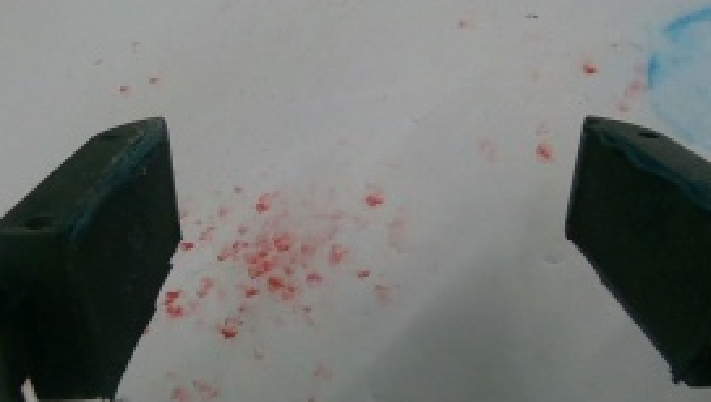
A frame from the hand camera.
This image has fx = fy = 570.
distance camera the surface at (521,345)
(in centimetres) 12 centimeters
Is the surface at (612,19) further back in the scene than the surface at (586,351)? yes
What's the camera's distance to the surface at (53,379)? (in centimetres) 8 centimeters
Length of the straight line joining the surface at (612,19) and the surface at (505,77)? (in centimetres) 3 centimeters
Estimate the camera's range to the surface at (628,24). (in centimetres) 16 centimeters
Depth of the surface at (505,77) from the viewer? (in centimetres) 16 centimeters
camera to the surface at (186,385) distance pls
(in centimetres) 14 centimeters
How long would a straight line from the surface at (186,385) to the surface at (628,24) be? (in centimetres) 15 centimeters
